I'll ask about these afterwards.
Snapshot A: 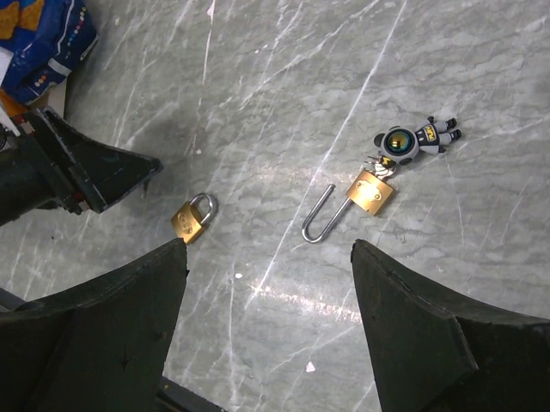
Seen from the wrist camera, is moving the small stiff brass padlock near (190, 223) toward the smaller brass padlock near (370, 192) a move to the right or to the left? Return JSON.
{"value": "right"}
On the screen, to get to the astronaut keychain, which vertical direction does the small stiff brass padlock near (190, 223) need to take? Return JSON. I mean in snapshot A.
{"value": "up"}
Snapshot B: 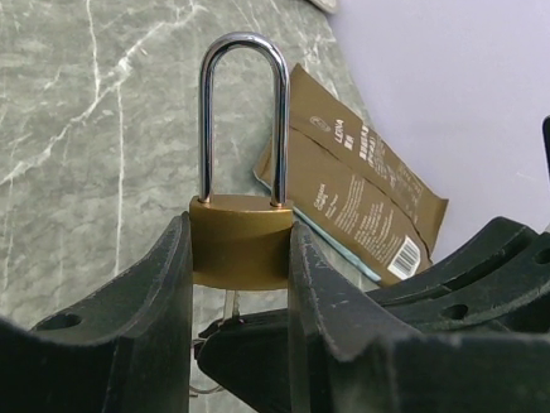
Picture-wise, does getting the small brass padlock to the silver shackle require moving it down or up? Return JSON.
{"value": "up"}
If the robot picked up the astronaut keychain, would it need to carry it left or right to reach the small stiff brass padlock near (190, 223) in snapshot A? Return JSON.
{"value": "left"}
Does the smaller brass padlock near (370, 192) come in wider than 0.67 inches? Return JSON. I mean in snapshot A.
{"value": true}
